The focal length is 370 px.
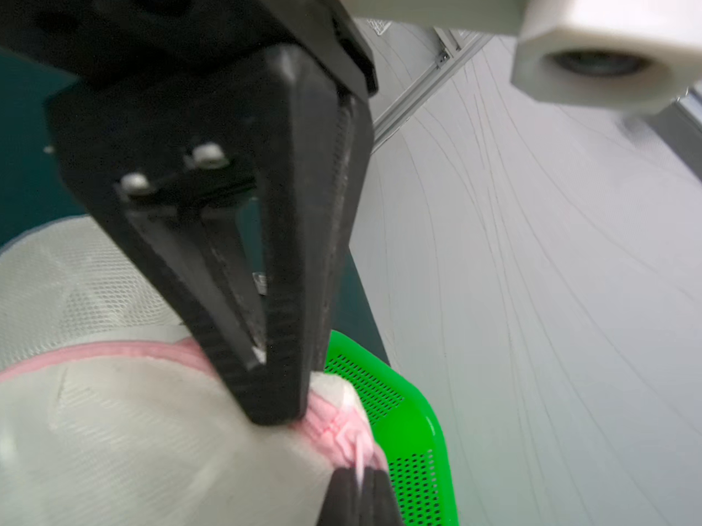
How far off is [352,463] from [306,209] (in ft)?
0.197

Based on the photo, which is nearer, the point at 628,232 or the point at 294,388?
the point at 294,388

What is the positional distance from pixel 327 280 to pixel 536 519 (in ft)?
2.027

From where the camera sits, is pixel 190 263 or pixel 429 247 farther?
pixel 429 247

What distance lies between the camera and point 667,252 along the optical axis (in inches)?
19.39

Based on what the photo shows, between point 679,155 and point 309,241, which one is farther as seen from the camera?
point 679,155

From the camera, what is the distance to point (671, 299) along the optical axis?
481 mm

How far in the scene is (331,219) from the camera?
0.089 meters

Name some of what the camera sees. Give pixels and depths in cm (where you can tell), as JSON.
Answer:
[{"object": "disc", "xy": [51, 296]}, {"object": "basket", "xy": [418, 434], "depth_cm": 49.8}, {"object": "bag", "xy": [108, 473], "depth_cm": 9.9}]

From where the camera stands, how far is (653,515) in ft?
1.476

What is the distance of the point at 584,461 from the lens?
50.5 cm

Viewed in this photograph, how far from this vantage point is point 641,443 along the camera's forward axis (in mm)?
473

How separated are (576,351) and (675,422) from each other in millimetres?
131

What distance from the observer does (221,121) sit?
3.05 inches

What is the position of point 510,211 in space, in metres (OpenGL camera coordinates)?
(0.272, 0.080, -0.635)

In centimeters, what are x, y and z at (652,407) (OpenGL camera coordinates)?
(39.2, -17.6, -47.3)

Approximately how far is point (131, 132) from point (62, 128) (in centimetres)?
2.0

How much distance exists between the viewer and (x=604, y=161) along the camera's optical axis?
0.558 meters
